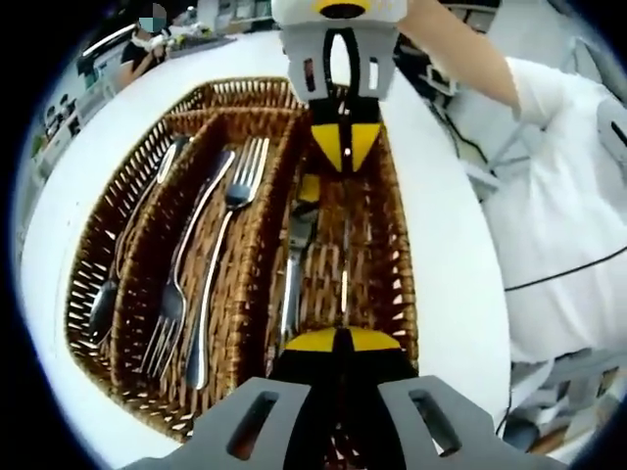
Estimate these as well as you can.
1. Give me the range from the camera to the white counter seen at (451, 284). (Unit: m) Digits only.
0.162
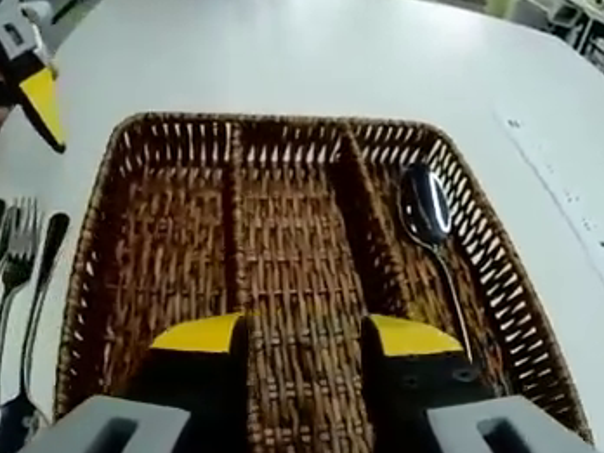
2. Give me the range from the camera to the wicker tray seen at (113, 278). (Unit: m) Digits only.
0.202
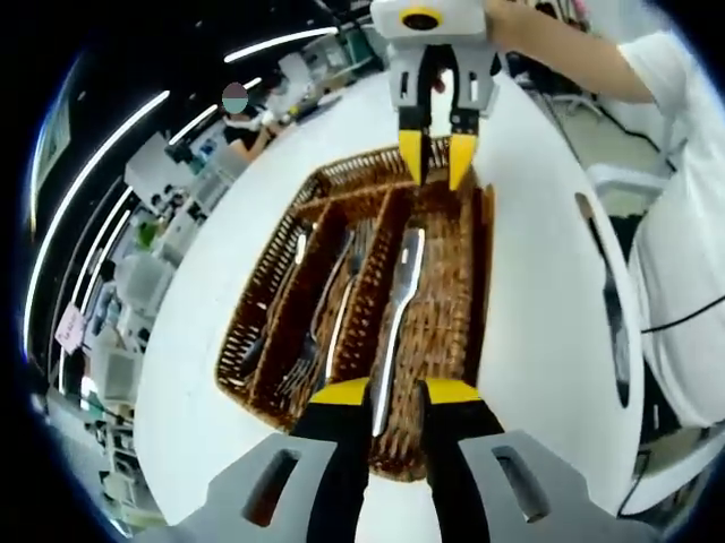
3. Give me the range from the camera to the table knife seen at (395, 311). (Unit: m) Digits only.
0.209
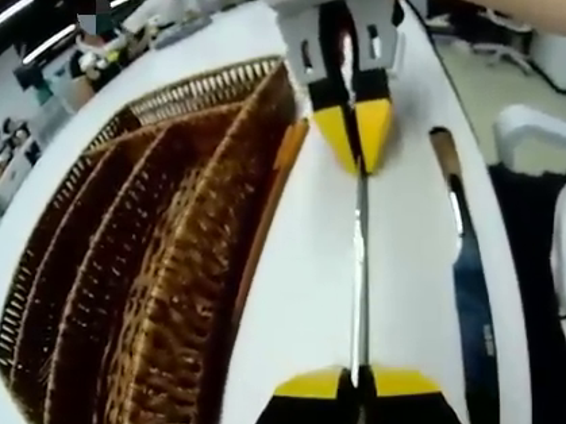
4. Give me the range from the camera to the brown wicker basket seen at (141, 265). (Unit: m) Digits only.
0.184
